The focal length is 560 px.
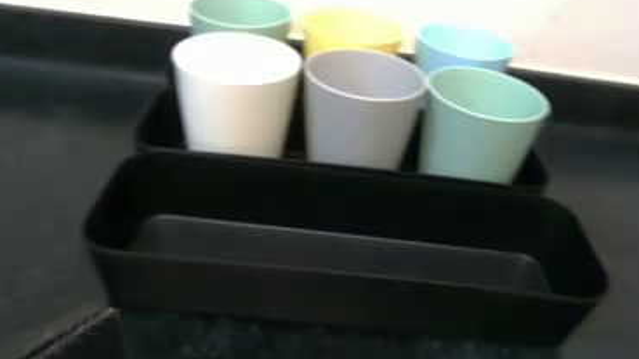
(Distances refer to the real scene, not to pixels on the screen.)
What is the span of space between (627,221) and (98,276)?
37.6cm

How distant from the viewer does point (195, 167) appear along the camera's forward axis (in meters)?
0.338

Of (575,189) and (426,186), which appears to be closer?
(426,186)

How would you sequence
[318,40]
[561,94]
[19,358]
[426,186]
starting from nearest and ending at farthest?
1. [19,358]
2. [426,186]
3. [318,40]
4. [561,94]

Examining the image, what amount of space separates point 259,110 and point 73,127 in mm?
177

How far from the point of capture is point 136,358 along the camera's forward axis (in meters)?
0.272

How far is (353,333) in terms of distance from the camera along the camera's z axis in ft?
0.978

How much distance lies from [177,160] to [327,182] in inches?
3.47

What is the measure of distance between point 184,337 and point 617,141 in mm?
443

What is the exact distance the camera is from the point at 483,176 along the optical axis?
368 mm

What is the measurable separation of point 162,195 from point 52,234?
0.065 metres

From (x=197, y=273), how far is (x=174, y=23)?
315 millimetres

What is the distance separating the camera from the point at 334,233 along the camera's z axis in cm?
36.1

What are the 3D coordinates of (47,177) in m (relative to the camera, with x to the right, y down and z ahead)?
(-0.179, -0.001, 0.386)

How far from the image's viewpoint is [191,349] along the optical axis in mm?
280

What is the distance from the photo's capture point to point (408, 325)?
0.294 meters

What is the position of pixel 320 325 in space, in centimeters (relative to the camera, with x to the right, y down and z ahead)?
(0.1, 7.8, 30.0)

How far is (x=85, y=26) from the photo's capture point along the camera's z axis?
513 millimetres

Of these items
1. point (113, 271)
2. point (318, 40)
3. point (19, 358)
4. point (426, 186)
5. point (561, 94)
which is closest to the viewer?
point (19, 358)

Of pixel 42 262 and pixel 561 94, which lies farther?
pixel 561 94

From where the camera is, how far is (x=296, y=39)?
49.1cm

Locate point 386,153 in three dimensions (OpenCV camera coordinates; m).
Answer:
(0.044, -0.017, 0.363)
